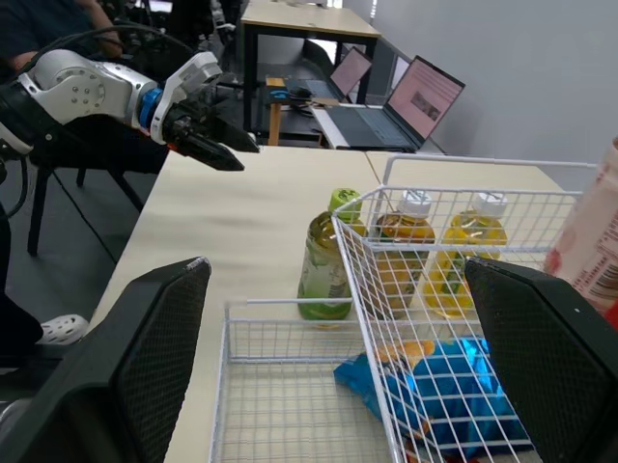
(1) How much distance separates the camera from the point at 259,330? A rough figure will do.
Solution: 42 cm
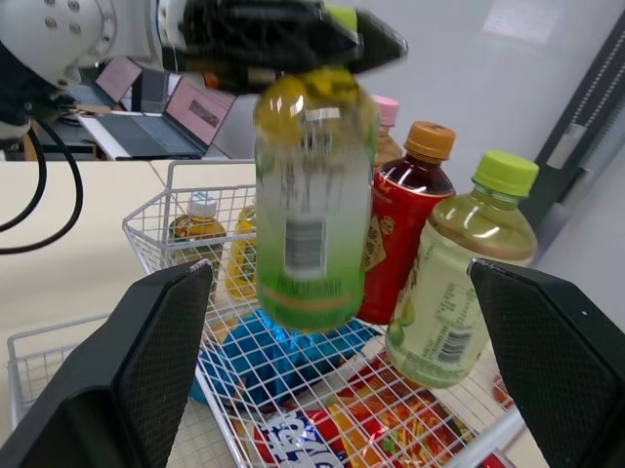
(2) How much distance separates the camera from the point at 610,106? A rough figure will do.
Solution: 59 cm
